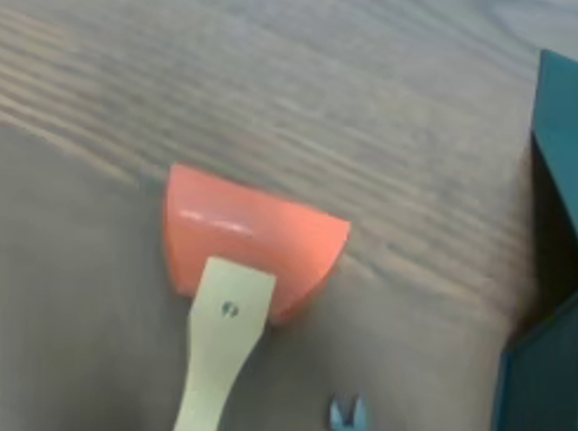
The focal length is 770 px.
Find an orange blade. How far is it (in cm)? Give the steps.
Location: (230, 222)
Edges: (167, 224), (326, 277)
Size in pixels = √((326 − 167)² + (277 − 224)²) = 168 px
Physical size ≈ 8.1 cm
Depth = focal length × physical size ÷ size in pixels = 770 × 8.1 ÷ 168 = 37.1 cm
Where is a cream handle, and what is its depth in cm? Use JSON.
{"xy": [234, 295], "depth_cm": 34.8}
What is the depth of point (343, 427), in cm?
33.7
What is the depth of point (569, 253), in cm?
42.8
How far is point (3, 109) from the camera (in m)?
0.392
